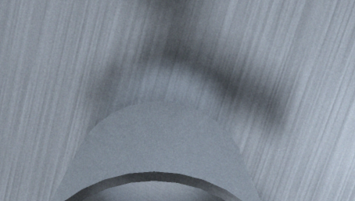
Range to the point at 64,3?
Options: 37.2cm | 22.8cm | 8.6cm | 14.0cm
22.8cm
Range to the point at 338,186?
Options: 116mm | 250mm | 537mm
250mm
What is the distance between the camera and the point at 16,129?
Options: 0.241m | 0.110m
0.241m
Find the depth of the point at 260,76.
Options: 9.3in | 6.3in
9.3in
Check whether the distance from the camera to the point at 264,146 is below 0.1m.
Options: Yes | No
No
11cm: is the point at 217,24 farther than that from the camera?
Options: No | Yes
Yes
